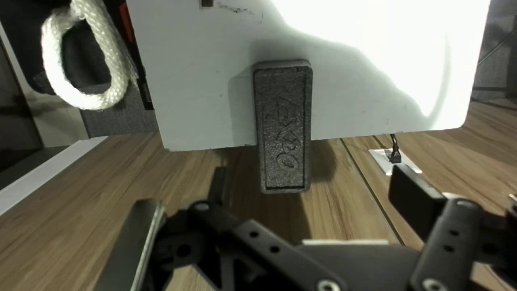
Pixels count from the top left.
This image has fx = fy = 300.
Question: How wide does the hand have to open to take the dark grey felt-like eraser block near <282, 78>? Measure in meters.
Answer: 0.047 m

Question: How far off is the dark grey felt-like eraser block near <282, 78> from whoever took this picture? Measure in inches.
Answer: 9.7 in

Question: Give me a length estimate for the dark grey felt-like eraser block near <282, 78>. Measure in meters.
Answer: 0.121 m

